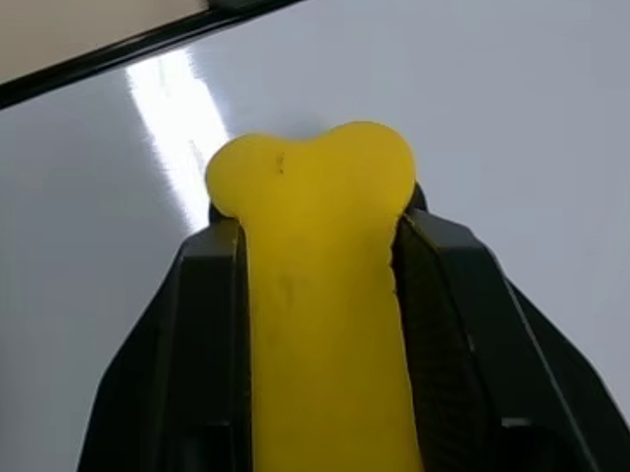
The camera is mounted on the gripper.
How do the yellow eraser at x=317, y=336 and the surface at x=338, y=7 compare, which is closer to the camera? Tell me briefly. It looks like the yellow eraser at x=317, y=336 is nearer.
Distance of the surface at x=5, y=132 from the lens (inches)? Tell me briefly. Depth: 4.3 inches.
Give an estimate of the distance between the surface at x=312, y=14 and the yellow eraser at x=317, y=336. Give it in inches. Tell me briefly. Close to 2.5 inches.
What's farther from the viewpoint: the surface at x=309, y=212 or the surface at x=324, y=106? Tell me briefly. It would be the surface at x=324, y=106.
